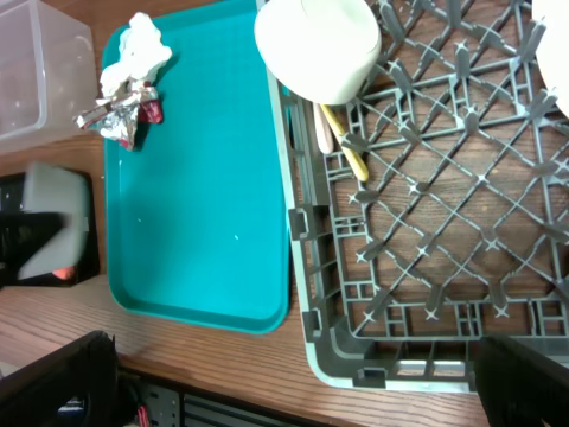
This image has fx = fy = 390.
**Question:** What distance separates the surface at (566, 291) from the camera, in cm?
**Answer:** 32.4 cm

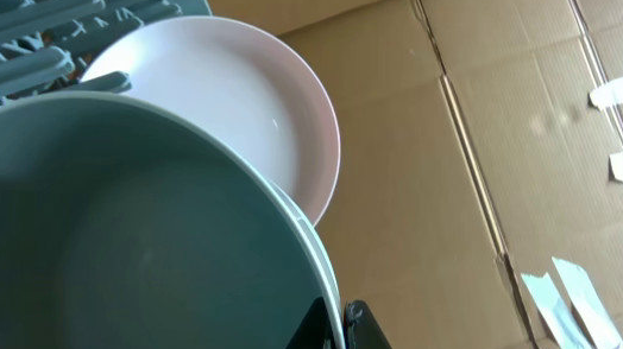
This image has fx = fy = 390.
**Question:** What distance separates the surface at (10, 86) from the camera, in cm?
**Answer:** 19.5 cm

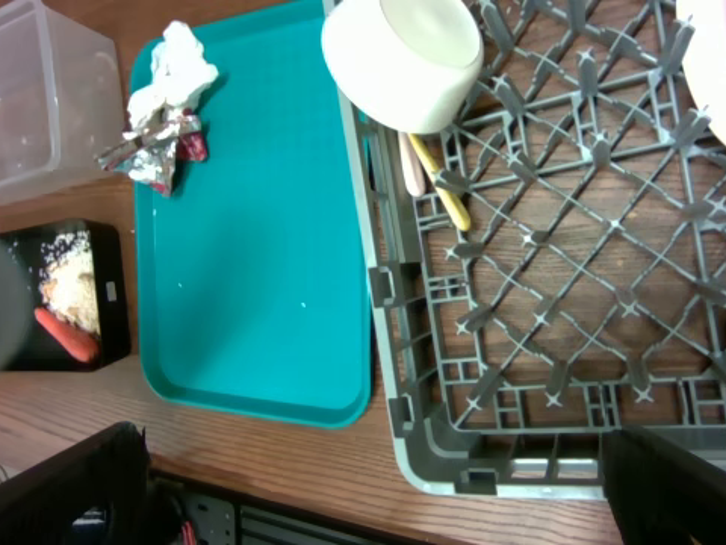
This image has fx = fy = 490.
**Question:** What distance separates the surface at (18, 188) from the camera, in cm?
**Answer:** 60.7 cm

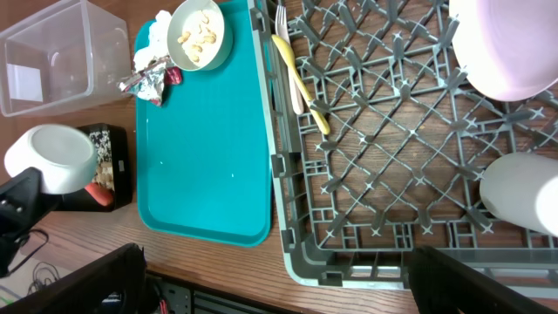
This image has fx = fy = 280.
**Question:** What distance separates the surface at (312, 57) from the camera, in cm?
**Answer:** 41.0 cm

